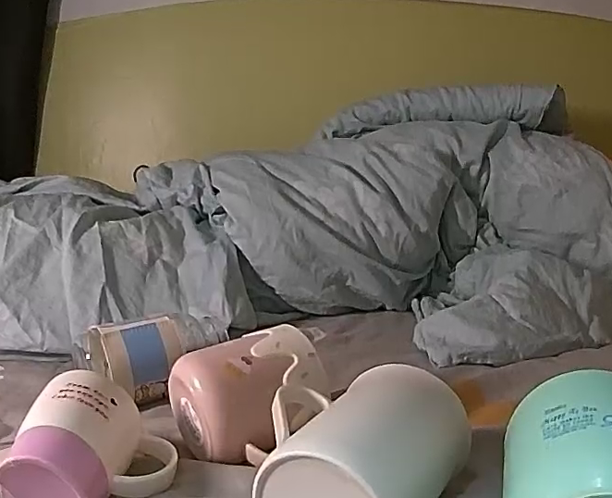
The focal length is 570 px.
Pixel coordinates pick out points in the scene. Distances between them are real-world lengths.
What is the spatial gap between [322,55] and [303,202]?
437mm

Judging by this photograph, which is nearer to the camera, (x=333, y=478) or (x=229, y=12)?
(x=333, y=478)

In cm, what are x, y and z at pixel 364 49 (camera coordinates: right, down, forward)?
(10.1, -37.8, 102.6)

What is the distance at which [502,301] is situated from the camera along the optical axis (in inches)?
23.01

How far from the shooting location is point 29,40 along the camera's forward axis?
0.98 m

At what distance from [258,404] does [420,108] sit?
25.71 inches

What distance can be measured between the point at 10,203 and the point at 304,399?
52.6 centimetres

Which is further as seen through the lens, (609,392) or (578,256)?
(578,256)

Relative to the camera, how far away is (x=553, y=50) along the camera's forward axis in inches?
40.16

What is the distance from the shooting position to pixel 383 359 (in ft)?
1.82

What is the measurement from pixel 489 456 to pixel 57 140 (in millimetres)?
1006

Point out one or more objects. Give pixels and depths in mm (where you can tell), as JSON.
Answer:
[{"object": "pink mug", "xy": [243, 397], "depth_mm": 350}, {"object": "mint-green cup", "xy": [594, 485], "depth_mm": 179}, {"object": "pink-and-white mug", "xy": [67, 453], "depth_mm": 275}, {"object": "blue band", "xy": [146, 355]}, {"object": "white mug", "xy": [363, 476], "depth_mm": 219}]

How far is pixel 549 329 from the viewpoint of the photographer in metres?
0.57

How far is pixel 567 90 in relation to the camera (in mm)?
1028

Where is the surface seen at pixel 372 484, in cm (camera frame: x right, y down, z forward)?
(2.6, 9.5, 21.7)

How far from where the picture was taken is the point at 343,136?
885 mm

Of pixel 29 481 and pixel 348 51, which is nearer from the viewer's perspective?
pixel 29 481

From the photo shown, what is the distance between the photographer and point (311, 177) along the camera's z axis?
2.427ft
